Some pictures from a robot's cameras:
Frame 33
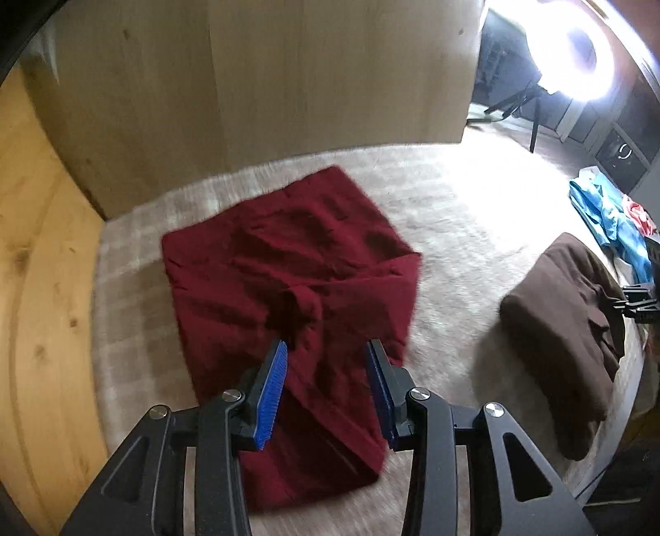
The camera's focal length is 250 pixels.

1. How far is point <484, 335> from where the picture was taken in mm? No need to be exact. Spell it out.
two hundred thirteen millimetres
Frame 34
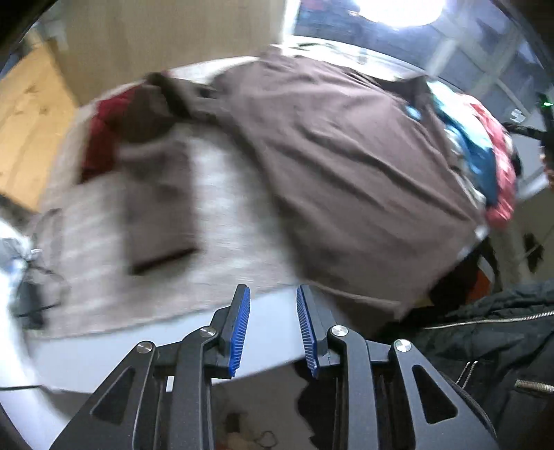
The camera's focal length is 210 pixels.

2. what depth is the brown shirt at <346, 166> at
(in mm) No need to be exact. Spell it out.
two hundred sixty-six millimetres
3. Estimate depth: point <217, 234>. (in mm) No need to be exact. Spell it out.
two hundred fourteen millimetres
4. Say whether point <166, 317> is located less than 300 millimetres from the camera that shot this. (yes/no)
yes
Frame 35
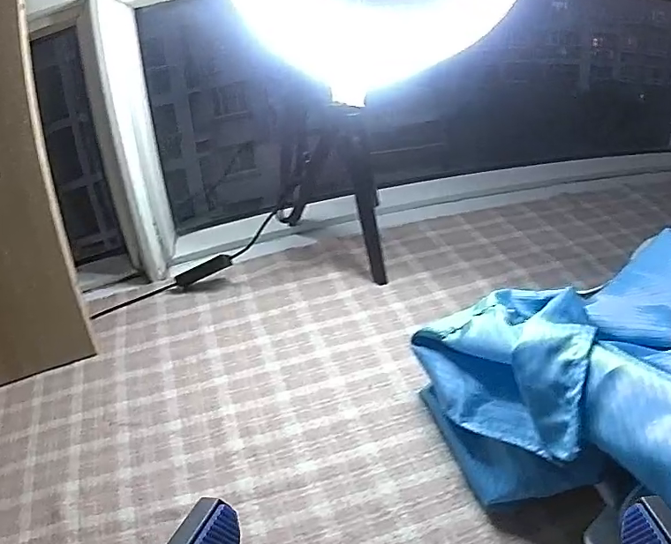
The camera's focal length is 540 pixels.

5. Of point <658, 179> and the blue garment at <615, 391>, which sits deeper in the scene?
point <658, 179>
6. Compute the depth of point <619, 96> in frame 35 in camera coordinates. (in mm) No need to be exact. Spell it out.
seven hundred forty-four millimetres
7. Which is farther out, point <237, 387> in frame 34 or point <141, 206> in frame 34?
point <141, 206> in frame 34
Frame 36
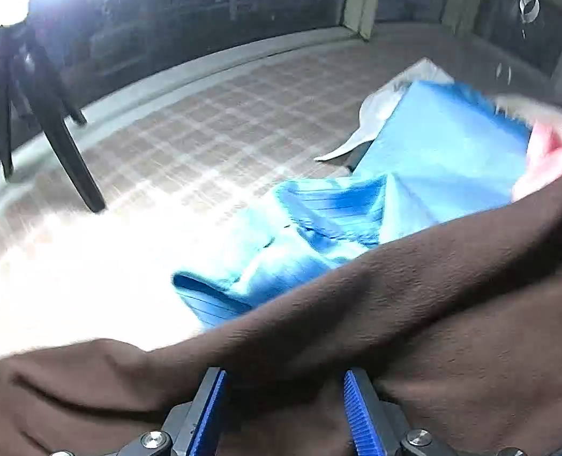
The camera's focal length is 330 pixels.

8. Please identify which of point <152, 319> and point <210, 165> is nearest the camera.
point <152, 319>
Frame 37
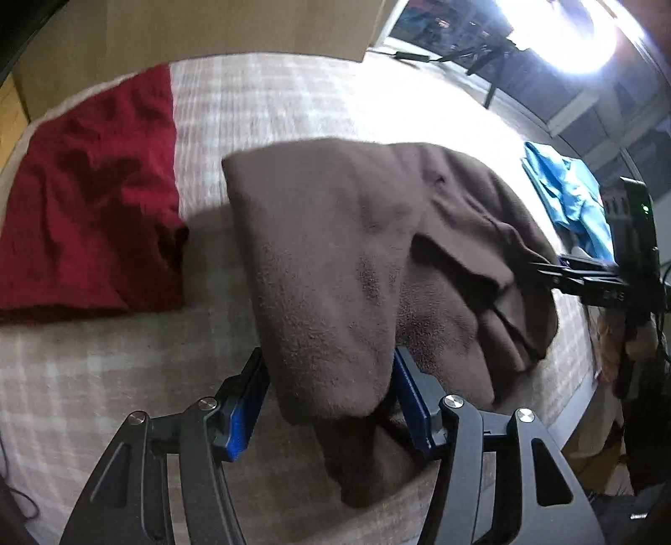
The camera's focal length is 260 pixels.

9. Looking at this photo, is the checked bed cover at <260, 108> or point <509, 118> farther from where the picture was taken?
point <509, 118>
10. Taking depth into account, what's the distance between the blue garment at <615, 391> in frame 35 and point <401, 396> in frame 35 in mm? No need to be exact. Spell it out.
two hundred one millimetres
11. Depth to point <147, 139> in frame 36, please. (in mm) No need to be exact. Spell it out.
three hundred sixty-six millimetres
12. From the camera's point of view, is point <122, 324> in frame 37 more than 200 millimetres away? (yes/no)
no
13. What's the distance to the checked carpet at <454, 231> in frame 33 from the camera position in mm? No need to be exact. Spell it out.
two hundred seventy-two millimetres
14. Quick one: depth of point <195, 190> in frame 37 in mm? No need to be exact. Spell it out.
one hundred sixty-seven millimetres
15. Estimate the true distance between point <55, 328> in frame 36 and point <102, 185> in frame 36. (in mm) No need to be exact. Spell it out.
one hundred sixty-two millimetres
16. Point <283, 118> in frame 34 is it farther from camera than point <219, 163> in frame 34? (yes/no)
yes
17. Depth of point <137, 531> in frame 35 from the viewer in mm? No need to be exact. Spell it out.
three hundred thirty-eight millimetres
